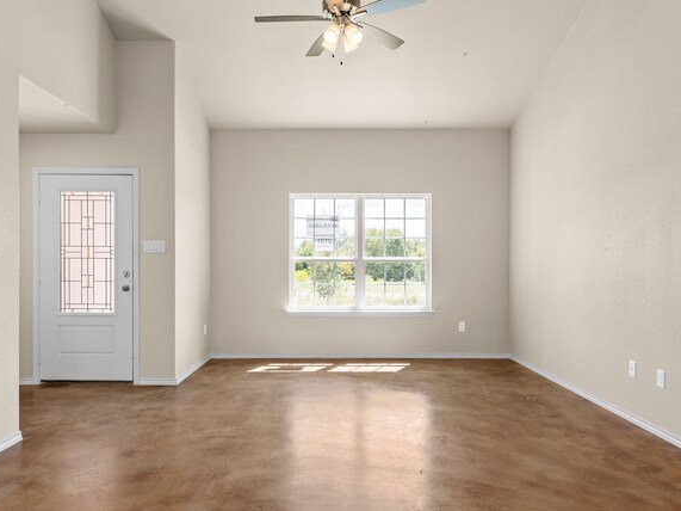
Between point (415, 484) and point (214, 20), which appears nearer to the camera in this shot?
point (415, 484)

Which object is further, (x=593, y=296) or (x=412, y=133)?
(x=412, y=133)

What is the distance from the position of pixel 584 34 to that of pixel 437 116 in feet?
6.63

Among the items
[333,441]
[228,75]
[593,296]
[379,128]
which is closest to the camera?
[333,441]

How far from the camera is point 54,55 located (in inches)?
157

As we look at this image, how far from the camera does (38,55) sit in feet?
12.4

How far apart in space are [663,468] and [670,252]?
140 cm

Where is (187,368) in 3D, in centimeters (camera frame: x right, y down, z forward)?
(-163, 121, 556)

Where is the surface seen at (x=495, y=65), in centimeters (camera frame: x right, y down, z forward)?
(163, -200, 540)

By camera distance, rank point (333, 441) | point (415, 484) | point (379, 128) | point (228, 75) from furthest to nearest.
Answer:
point (379, 128) → point (228, 75) → point (333, 441) → point (415, 484)

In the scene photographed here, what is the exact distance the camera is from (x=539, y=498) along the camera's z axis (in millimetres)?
2612

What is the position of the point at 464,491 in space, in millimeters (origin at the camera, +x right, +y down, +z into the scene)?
(651, 1236, 2703)

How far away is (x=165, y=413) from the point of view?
13.7 ft

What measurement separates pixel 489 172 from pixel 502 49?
5.90ft

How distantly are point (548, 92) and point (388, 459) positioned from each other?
4183mm

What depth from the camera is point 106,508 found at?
2536mm

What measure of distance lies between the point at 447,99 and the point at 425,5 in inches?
59.5

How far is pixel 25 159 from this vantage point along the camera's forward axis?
5.10m

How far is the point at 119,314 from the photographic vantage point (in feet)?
16.8

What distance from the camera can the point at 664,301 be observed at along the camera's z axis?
3.55 m

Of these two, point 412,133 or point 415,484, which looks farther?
point 412,133

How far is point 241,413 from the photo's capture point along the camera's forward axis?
4.16 metres

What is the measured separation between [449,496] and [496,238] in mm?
4476
